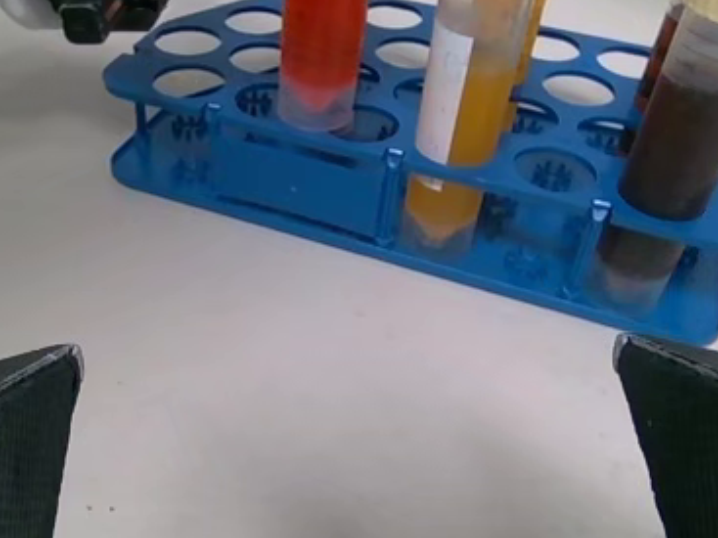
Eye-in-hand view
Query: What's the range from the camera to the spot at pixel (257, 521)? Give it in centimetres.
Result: 19.7
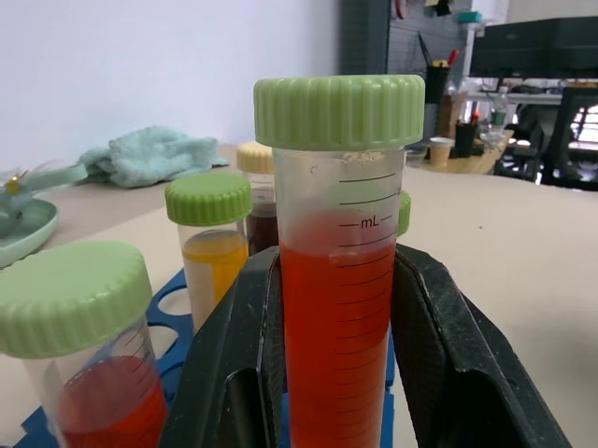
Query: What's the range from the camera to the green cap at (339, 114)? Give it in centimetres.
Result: 6.4
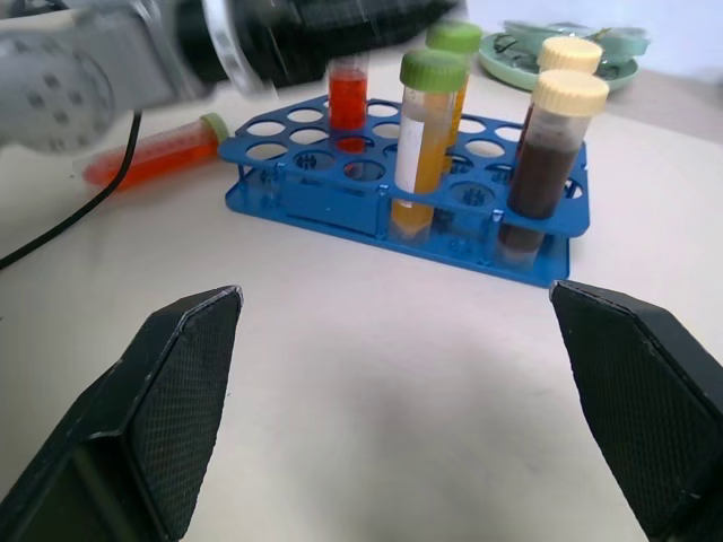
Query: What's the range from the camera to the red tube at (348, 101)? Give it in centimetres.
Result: 31.4
